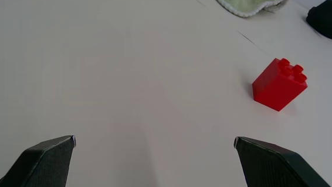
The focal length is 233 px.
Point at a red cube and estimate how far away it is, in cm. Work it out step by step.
Pixel: (280, 83)
Edges: (264, 70), (293, 99)
Size in the image = √((293 − 264)² + (99 − 70)²) = 41 px
True size ≈ 4.2 cm
Distance = focal length × true size ÷ size in the image = 233 × 4.2 ÷ 41 = 23.9 cm
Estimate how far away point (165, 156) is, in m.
0.16
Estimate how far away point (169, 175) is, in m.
0.15
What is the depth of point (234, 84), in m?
0.25
